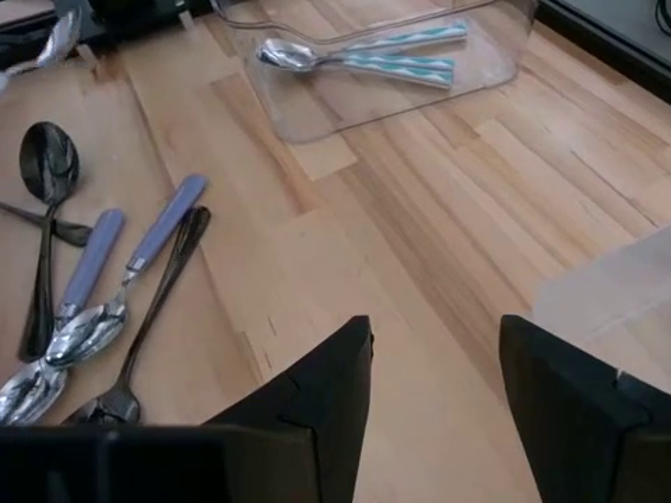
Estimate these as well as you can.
### Tell me how much farther the gripper must advance to line up with the handle at pixel <193, 186>.
a: 25.0 cm
b: 16.9 cm
a

### my fingertips and the dark spoon at pixel <49, 158>: how far apart?
a: 39.0 cm
b: 56.0 cm
c: 80.4 cm
d: 27.1 cm
a

### how much the gripper must go left-right, up-down and front-back for touching the silver spoon at pixel <87, 334>?
a: 20.0 cm left / 8.6 cm down / 14.2 cm forward
b: 20.0 cm right / 8.6 cm down / 14.2 cm forward
c: 20.0 cm left / 8.6 cm up / 14.2 cm forward
d: 20.0 cm right / 8.6 cm up / 14.2 cm forward
a

### To grab the handle at pixel <193, 186>, do I steer left or right?
a: right
b: left
b

